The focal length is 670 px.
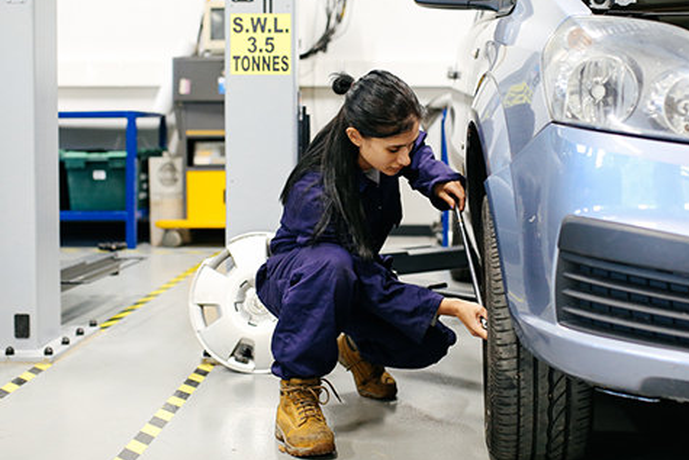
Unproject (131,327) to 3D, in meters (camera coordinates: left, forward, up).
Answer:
(0.83, 2.74, -0.37)

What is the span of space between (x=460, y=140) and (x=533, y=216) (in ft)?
3.73

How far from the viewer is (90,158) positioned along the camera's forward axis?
467 cm

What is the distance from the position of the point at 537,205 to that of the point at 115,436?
4.03 ft

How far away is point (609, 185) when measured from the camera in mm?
977

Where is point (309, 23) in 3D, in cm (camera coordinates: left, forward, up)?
(27, 515, 161)

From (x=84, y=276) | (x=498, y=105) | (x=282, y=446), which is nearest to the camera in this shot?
(x=498, y=105)

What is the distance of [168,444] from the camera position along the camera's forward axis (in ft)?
5.57

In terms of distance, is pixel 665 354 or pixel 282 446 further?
pixel 282 446

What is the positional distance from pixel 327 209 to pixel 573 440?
0.76 meters

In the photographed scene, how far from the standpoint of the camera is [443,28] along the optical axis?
501 cm

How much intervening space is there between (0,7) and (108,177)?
8.25ft

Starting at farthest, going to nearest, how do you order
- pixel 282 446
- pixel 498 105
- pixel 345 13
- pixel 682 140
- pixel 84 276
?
pixel 345 13
pixel 84 276
pixel 282 446
pixel 498 105
pixel 682 140

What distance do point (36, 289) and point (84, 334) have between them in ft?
1.03

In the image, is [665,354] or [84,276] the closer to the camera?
[665,354]

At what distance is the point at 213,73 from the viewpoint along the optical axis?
4577 mm

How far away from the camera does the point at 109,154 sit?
15.3ft

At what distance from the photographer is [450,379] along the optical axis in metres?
2.11

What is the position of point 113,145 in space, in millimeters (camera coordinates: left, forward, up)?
(1750, 5251, 653)

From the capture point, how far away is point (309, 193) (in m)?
1.69

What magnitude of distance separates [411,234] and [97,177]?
2197 millimetres

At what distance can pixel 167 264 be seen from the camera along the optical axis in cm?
410
